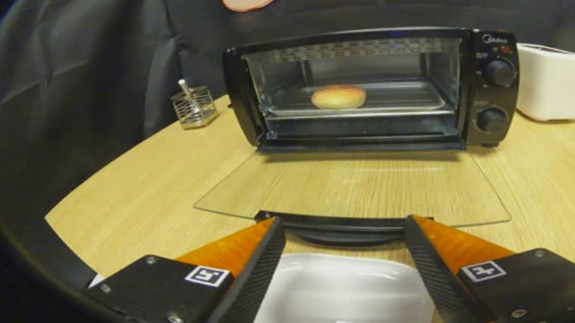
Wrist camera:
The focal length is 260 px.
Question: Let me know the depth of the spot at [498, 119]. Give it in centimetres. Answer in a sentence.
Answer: The estimated depth of the spot at [498, 119] from the camera is 22.3cm.

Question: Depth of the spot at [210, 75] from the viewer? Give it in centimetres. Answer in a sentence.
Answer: The spot at [210, 75] appears at a camera distance of 118.9cm.

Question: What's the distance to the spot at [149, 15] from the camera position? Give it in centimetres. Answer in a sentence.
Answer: In this image, the depth of the spot at [149, 15] is roughly 92.5cm.

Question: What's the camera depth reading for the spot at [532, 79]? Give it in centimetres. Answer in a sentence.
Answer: The range from the camera to the spot at [532, 79] is 28.1cm.

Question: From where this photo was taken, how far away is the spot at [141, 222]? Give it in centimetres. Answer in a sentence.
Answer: The spot at [141, 222] has a depth from the camera of 32.6cm.

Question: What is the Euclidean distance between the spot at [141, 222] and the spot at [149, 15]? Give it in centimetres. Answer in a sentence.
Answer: A straight line from the spot at [141, 222] to the spot at [149, 15] would be 117.0cm long.

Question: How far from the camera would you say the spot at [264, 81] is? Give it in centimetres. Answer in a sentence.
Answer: The spot at [264, 81] has a depth from the camera of 38.3cm.

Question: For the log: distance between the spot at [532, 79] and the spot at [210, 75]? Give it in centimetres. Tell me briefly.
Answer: Straight-line distance, the spot at [532, 79] to the spot at [210, 75]: 127.5cm.

